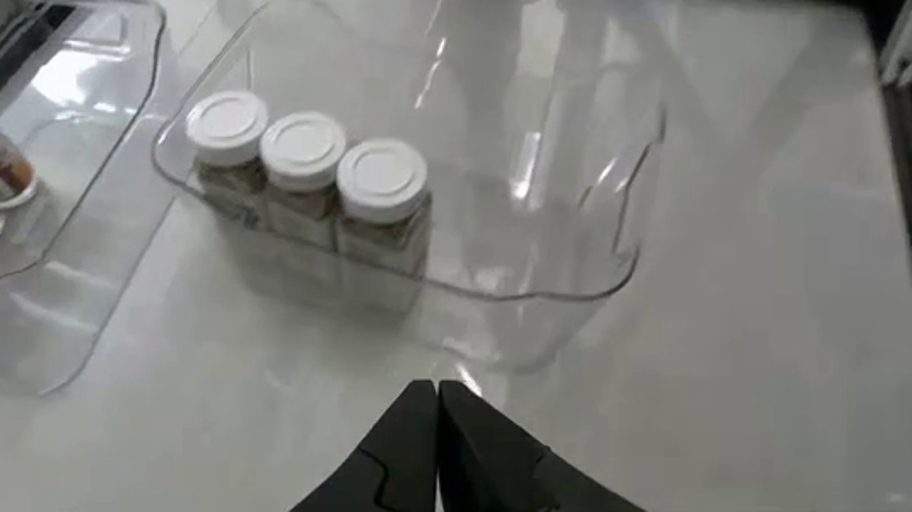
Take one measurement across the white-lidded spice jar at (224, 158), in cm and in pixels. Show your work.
True size ~ 6.7 cm
Edges: (224, 210), (226, 90)
Size in pixels = sqrt((226 - 224)**2 + (210 - 90)**2) = 120 px
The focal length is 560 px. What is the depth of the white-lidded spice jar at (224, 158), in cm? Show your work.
Depth = focal length * true size / size in pixels = 560 * 6.7 / 120 = 31.3 cm
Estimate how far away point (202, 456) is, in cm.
32.2
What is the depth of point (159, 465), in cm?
32.0
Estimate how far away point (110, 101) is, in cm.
47.0
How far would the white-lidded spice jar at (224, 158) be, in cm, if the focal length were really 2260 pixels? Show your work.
Depth = focal length * true size / size in pixels = 2260 * 6.7 / 120 = 126.2 cm
